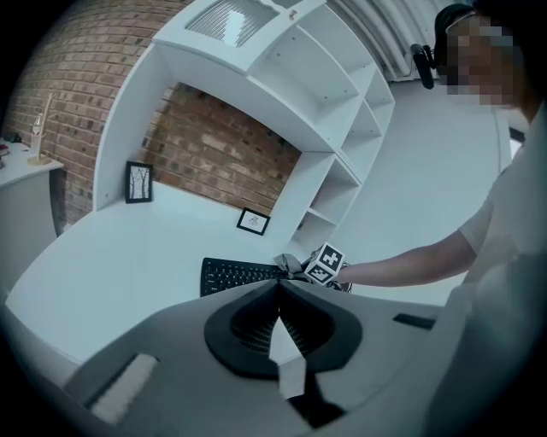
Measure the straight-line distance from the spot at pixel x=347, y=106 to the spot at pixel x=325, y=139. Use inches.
10.2 in
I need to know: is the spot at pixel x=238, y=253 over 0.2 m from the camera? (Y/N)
Y
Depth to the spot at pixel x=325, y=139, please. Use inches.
16.4 in
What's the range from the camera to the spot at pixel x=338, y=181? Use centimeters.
73.0 cm
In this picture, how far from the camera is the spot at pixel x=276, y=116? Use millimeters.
405 mm
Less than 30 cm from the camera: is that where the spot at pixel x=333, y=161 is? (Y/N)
N
